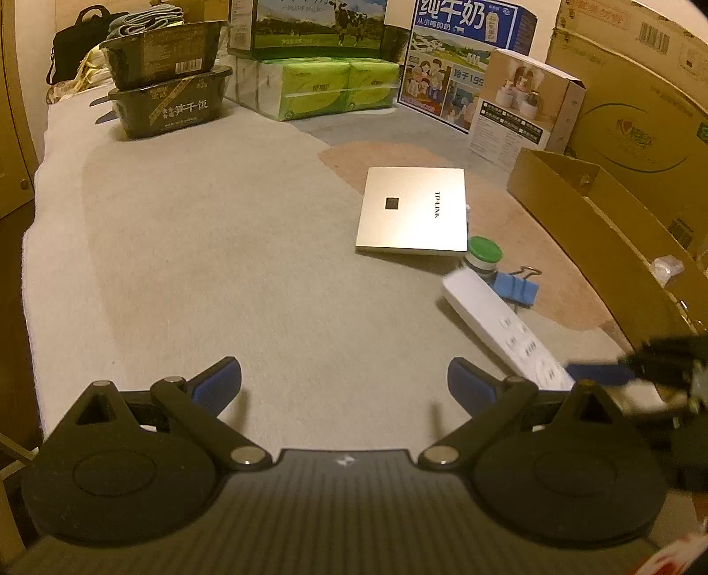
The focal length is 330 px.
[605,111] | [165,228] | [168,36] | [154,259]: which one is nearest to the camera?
[154,259]

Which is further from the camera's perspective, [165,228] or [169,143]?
[169,143]

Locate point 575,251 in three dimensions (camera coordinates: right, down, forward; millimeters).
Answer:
(253, -31, 297)

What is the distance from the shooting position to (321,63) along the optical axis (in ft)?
1.43

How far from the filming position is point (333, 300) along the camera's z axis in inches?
8.95

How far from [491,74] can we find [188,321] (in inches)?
19.90

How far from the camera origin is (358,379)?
188 millimetres

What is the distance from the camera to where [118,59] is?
0.988ft

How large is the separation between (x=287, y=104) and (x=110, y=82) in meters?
0.76

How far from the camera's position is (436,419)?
174mm

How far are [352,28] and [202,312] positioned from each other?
55.9 centimetres

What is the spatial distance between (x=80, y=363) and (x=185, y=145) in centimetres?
32.7

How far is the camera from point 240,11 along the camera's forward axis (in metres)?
0.38

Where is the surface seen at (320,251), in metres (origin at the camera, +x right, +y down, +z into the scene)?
(-0.020, -0.023, 0.262)

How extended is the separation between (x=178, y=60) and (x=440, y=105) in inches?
18.81

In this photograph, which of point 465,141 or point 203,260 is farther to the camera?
point 465,141

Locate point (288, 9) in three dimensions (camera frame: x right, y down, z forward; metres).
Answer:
(-0.090, -0.426, 0.382)

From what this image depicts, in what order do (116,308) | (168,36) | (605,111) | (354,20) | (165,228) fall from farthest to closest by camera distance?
(354,20) → (605,111) → (168,36) → (165,228) → (116,308)

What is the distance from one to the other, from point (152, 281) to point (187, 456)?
200 millimetres

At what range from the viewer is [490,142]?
1.477 feet

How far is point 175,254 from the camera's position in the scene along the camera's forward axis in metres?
0.24

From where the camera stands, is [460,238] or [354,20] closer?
[460,238]

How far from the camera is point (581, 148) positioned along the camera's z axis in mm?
431
